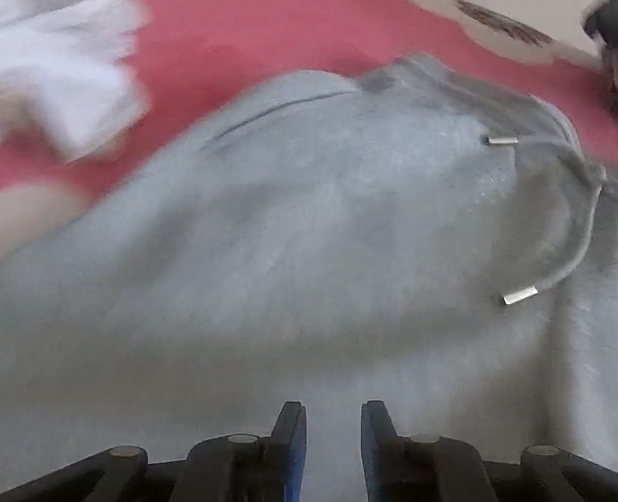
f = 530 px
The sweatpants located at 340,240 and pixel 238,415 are 10.1 centimetres apart.
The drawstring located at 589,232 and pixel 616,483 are 24.2 centimetres apart.
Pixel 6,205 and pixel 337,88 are 20.4 centimetres apart.
